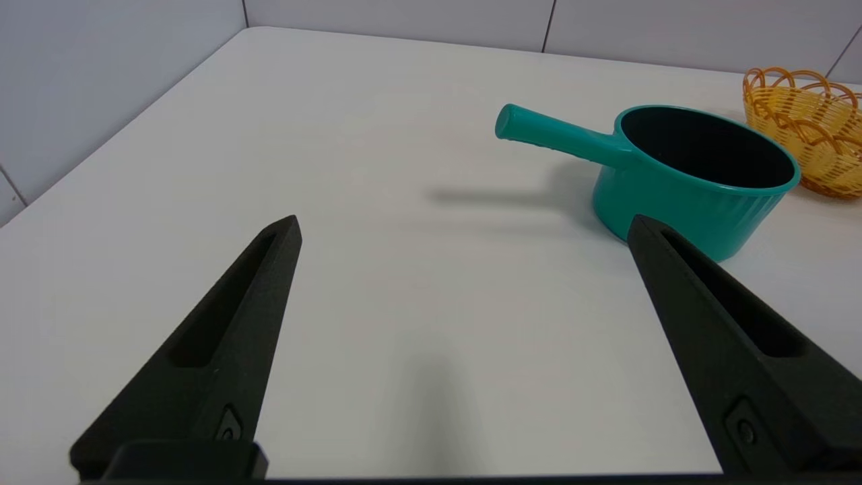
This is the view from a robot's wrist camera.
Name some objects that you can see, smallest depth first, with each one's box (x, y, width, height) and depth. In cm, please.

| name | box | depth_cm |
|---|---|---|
| teal saucepan | [496, 104, 304, 157] | 32.6 |
| yellow wicker basket | [743, 67, 119, 132] | 42.9 |

